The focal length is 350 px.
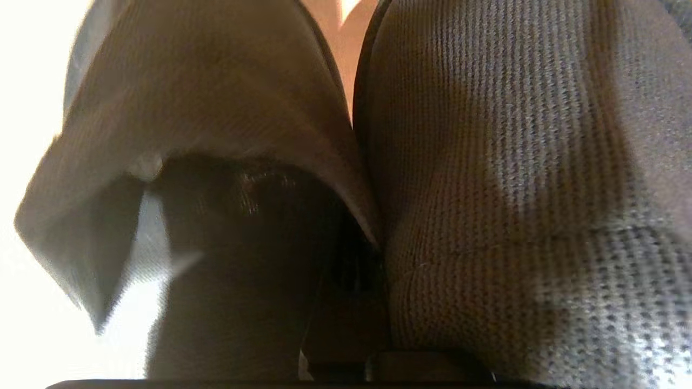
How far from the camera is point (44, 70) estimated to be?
207mm

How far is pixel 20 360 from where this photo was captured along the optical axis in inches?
9.69

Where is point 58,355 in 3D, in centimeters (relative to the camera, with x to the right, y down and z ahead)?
(-20.9, 11.7, 25.1)

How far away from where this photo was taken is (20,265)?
23.3 centimetres

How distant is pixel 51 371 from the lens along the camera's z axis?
25.2 centimetres

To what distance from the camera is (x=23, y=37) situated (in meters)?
0.201

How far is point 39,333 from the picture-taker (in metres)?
0.244

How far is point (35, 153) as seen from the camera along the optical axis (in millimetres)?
219

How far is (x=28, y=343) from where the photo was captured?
9.63 inches

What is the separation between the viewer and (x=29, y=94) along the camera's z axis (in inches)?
8.23
